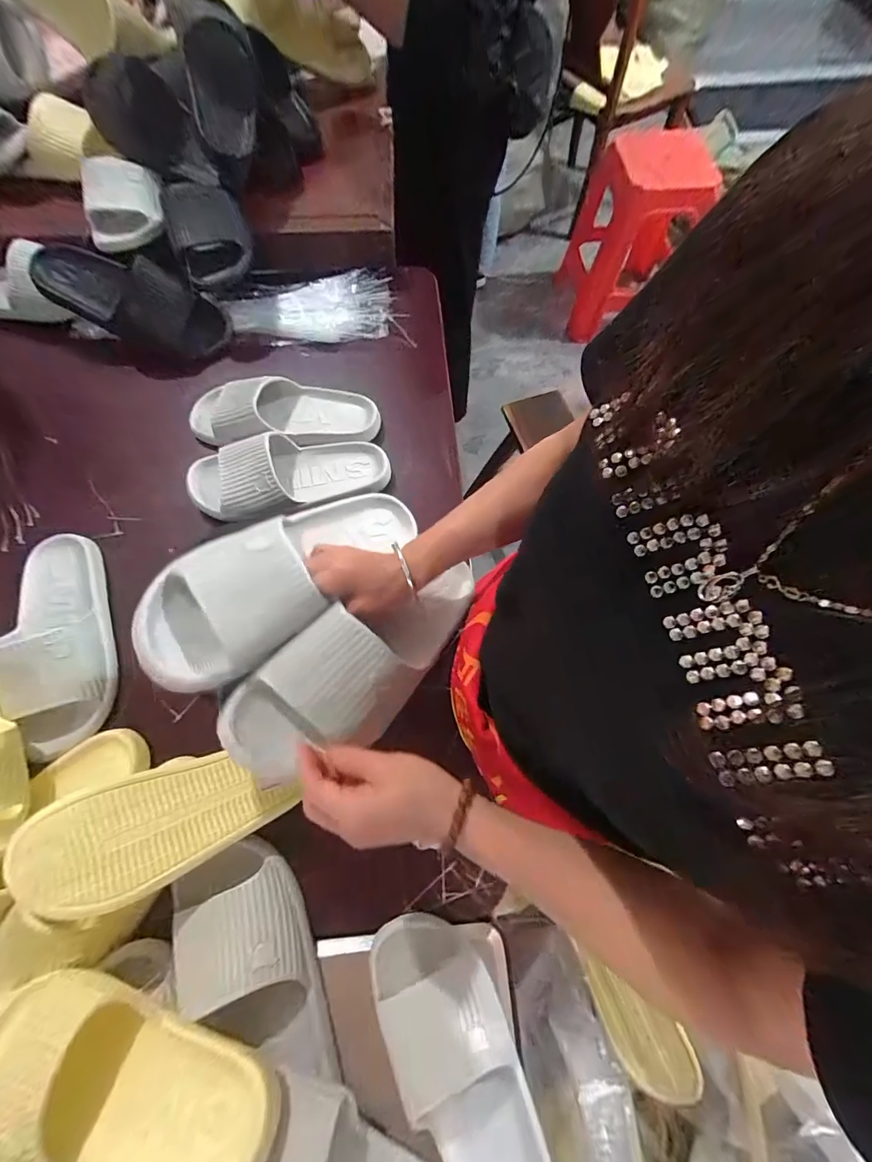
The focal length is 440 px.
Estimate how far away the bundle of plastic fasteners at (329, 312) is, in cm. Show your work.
Edge pixels: (225, 315), (405, 315)
True span across the view: about 29.2 cm
Apparent span = 405 - 225 = 180 px
Depth = focal length * true span / apparent span = 440 * 29.2 / 180 = 71.4 cm
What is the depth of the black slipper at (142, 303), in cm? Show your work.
Edge pixels: (39, 249), (224, 349)
True span across the view: about 32.1 cm
Apparent span = sqrt((224 - 39)^2 + (349 - 249)^2) = 210 px
Depth = focal length * true span / apparent span = 440 * 32.1 / 210 = 67.3 cm
